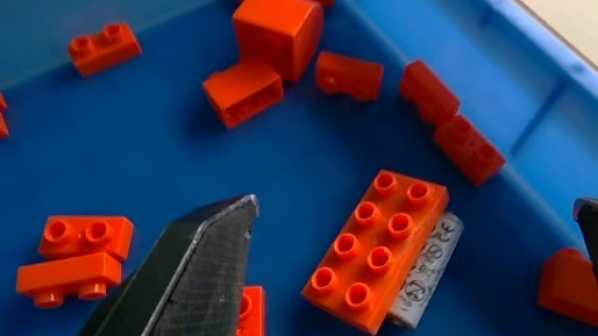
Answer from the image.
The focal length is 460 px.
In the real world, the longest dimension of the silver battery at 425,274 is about 5 cm.
